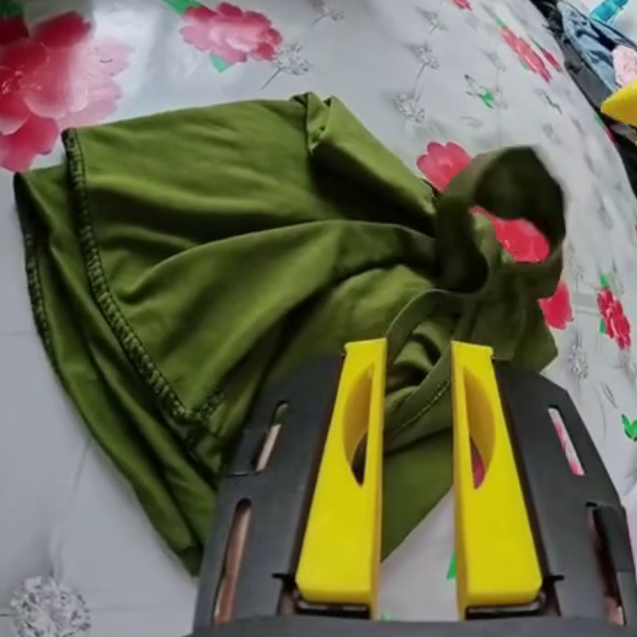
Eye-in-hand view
> Is the surface at (87,178) in excess of 30 centimetres from the lens?
no
> what is distance between the surface at (391,135) and the surface at (604,186)
Reply in plain English.
I get 45.8 centimetres.
> How far does the camera sit from the surface at (378,131)? Reply in plain English.
Approximately 30.1 centimetres.
> Work out how far the surface at (122,106) is from the camera's viewpoint. Reply in plain English.
Approximately 21.3 centimetres.
> Determine whether the surface at (391,135) is located at a distance greater than 10 centimetres from the camera.
yes
> What distance separates the surface at (604,186) from the camera? Reply in plain English.
The surface at (604,186) sits about 53.1 centimetres away.
> What's the distance from my viewpoint to the surface at (636,391)? Reply in plain English.
Somewhere near 35.6 centimetres.
